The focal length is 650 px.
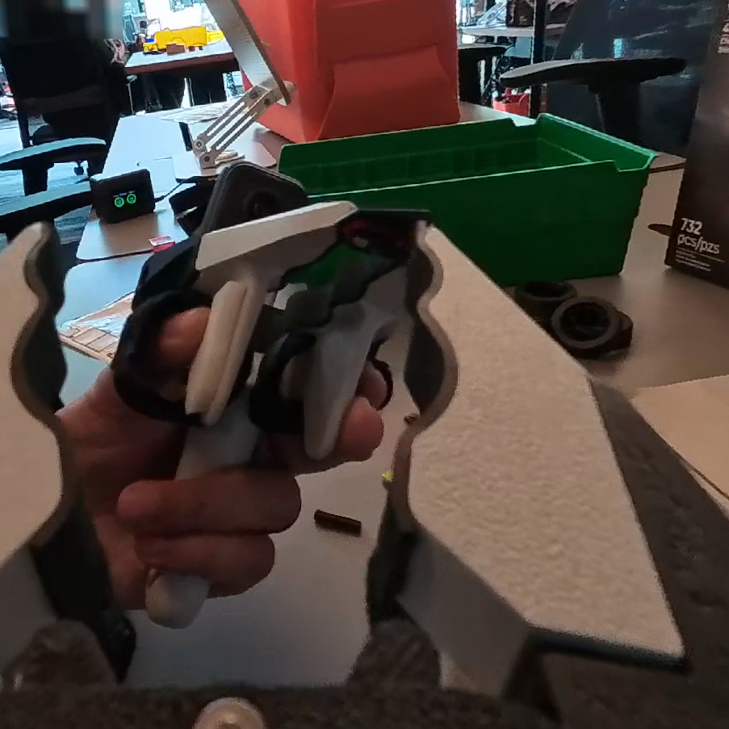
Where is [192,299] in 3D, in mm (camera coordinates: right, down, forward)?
(-56, -22, 200)

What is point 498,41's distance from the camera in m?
3.43

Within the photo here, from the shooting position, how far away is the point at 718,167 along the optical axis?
21.02 inches

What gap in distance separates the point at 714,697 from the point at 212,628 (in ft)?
0.85

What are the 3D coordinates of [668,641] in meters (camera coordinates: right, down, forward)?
(0.026, 0.024, 0.070)

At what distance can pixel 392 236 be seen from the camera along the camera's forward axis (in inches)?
6.05

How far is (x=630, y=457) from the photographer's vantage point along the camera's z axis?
8.7 centimetres

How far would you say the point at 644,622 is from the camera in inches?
2.78

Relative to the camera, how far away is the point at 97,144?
4.343ft

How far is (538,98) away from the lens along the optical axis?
2.81m

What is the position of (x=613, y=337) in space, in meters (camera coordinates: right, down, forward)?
(0.155, -0.023, 0.467)

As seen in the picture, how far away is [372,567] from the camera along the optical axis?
0.990 ft

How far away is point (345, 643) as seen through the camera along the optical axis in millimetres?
287
